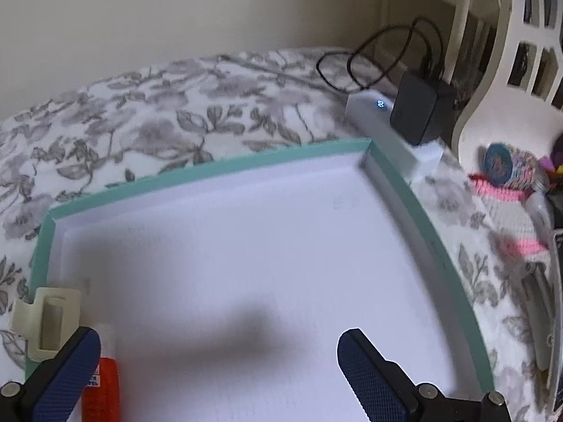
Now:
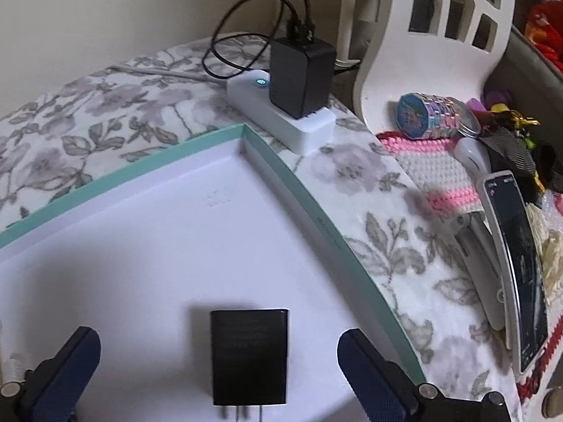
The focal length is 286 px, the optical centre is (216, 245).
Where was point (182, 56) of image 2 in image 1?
[294, 60]
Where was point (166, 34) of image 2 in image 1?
[276, 35]
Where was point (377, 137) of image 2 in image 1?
[469, 177]
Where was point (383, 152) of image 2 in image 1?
[473, 192]
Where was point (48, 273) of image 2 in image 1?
[158, 241]
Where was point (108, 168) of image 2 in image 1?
[230, 151]
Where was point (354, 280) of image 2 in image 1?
[452, 300]
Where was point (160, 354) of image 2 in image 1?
[277, 341]
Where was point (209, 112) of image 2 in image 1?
[329, 121]
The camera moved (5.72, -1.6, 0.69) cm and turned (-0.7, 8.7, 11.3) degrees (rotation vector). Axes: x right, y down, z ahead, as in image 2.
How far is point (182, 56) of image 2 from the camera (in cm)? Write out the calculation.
In image 1: (294, 60)
Lens distortion: too large to triangulate
Depth by eye ≈ 35.6 cm
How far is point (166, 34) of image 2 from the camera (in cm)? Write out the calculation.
In image 1: (276, 35)
Lens distortion: too large to triangulate
Depth by eye ≈ 38.5 cm
